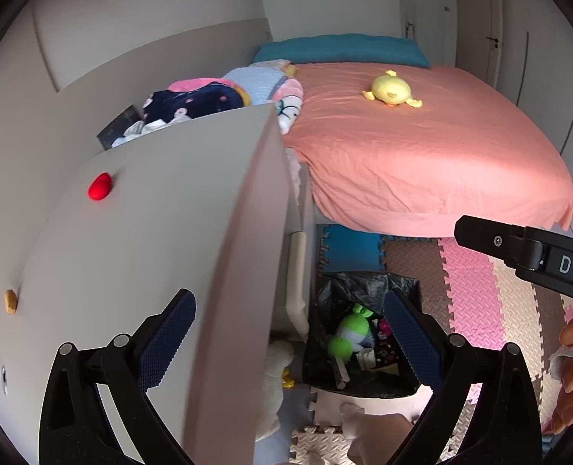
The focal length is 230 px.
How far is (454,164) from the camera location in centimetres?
61.8

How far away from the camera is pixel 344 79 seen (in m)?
1.078

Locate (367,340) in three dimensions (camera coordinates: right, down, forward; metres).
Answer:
(0.270, 0.362, 0.685)

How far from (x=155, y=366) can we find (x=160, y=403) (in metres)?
0.076

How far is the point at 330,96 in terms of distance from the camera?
0.927m

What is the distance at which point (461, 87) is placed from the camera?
973 mm

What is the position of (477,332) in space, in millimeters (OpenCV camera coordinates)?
(769, 404, 631)

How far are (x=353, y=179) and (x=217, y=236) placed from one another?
2.151ft

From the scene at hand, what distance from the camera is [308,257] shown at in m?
0.650

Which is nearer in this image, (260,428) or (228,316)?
(228,316)

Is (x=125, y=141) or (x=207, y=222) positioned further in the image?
(x=125, y=141)

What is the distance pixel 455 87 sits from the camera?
0.963 meters

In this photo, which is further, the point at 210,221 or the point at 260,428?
the point at 260,428

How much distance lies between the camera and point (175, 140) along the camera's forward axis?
30.7 centimetres

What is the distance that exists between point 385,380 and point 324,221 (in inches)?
25.45

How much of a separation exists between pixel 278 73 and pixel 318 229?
0.767 meters

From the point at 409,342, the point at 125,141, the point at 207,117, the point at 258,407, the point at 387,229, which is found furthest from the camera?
the point at 387,229

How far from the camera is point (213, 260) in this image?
0.533 feet

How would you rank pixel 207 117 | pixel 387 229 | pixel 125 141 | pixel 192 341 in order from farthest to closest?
1. pixel 387 229
2. pixel 125 141
3. pixel 207 117
4. pixel 192 341

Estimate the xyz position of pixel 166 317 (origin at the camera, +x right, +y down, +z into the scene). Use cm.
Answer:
(-5.0, 3.5, 8.3)

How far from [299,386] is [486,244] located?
0.811 m

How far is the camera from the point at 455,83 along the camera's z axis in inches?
39.94

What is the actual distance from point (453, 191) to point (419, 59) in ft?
4.509
